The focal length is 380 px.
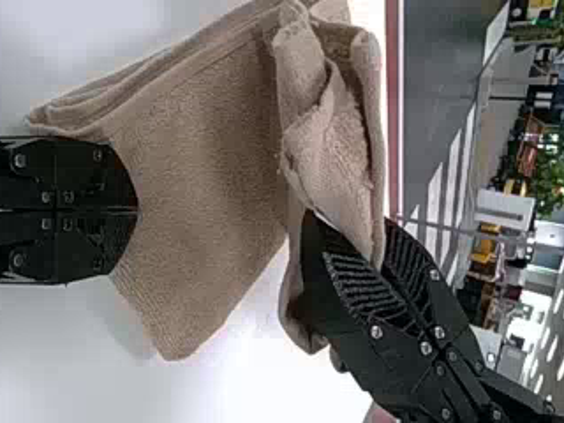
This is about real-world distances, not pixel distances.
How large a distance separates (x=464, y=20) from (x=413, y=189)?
215.7 centimetres

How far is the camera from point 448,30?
3.949 m

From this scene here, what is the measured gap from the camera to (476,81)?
585.5cm

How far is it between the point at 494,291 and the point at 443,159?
5.605 meters

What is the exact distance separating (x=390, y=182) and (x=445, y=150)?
2.097 metres

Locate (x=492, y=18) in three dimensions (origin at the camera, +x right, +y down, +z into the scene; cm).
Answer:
(318.8, -293.0, 589.0)

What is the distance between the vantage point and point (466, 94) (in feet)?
17.640

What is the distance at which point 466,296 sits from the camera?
343.81 inches

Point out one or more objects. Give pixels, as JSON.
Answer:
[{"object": "towel", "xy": [198, 168]}]

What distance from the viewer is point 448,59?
4.179m

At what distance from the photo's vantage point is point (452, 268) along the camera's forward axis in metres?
7.432

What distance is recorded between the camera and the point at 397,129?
315.5 centimetres

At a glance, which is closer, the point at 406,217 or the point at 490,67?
the point at 406,217

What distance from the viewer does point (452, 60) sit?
4304mm

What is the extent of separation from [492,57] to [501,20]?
791 millimetres

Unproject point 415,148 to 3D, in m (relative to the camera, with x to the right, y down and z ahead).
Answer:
(1.275, -0.602, 3.730)

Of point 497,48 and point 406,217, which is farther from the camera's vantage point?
point 497,48
